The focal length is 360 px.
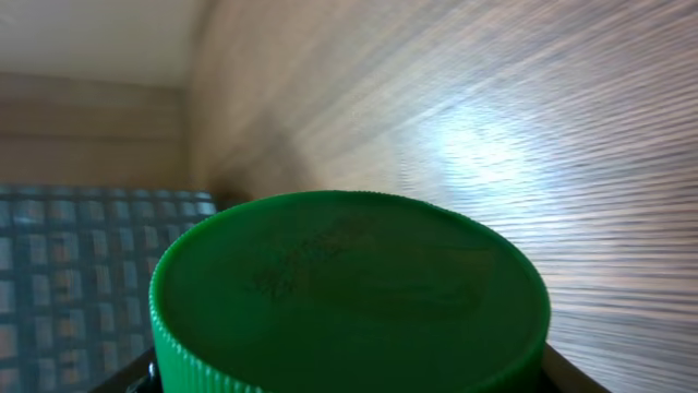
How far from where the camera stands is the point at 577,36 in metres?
0.138

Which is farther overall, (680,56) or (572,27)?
(572,27)

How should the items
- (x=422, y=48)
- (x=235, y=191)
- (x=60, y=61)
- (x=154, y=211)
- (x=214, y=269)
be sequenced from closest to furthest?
(x=214, y=269), (x=422, y=48), (x=154, y=211), (x=235, y=191), (x=60, y=61)

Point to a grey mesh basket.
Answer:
[65,272]

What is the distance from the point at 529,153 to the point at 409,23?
4.26 inches

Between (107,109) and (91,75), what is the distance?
2.39 inches

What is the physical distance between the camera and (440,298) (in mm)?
65

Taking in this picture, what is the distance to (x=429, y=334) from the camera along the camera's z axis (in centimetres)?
5.8

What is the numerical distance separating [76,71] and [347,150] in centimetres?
60.2

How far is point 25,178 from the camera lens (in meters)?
0.576

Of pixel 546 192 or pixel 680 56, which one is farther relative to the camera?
pixel 546 192

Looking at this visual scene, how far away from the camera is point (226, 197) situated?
1.658 feet

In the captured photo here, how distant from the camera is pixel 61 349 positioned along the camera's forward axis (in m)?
0.307

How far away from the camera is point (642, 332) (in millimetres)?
128

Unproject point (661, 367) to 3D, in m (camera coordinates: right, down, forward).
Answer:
(0.111, 0.060, 0.125)

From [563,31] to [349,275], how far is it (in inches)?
5.53

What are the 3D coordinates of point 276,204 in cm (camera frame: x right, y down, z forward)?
(-1.9, 0.2, 9.1)

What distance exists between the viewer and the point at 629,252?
12.9 centimetres

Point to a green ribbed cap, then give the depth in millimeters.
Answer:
(349, 289), 66 millimeters
